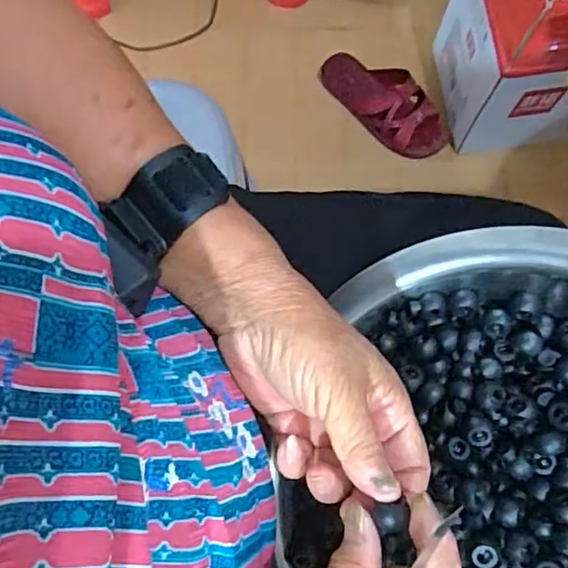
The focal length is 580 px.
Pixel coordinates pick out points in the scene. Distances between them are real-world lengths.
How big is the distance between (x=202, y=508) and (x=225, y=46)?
3.014ft

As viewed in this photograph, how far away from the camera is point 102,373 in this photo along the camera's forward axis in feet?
0.641

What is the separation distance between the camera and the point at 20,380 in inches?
6.80

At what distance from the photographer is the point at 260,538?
0.949ft

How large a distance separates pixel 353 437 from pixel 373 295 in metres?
0.125

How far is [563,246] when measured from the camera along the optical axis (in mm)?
316

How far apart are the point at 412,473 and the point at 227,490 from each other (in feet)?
0.313

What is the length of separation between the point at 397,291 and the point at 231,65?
0.770 metres

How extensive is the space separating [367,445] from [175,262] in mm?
129

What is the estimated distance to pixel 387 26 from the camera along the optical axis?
101.3 cm

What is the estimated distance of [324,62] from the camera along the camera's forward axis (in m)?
1.011

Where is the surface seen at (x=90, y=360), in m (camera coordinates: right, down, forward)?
(-0.066, 0.028, 0.195)

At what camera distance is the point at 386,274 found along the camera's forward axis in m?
0.360

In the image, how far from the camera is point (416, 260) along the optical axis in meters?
0.364

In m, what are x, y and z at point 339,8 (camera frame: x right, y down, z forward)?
(0.093, -0.461, 1.047)

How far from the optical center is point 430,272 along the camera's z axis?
13.88 inches

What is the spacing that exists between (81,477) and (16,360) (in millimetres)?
42

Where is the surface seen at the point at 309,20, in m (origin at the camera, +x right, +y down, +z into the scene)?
(0.042, -0.436, 1.034)
